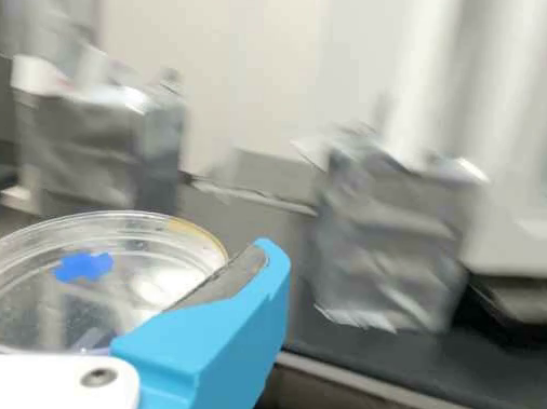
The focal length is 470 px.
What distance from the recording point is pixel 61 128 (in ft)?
1.166

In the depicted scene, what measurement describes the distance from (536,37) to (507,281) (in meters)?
0.176

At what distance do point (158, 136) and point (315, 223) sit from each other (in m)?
0.146

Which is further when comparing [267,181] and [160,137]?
[267,181]

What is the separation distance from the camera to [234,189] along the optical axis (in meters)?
0.579

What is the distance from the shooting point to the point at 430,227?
1.027ft

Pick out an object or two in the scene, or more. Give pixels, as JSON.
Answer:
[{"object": "round petri dish", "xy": [155, 275]}]

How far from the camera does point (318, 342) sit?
0.302 metres

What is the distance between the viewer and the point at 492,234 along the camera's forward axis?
33.8 centimetres

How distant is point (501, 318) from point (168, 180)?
284 millimetres

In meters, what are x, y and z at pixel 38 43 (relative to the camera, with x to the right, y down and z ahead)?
(-0.166, -0.114, 0.328)

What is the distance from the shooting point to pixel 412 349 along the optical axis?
0.313 m

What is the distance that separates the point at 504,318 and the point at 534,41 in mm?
176

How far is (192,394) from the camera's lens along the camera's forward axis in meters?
0.070

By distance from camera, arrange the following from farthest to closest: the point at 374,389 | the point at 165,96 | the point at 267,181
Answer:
1. the point at 267,181
2. the point at 165,96
3. the point at 374,389

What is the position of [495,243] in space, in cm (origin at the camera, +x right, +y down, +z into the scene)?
(15.5, 2.7, 34.2)

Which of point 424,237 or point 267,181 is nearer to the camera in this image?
point 424,237

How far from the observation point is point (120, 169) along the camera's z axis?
0.353 meters
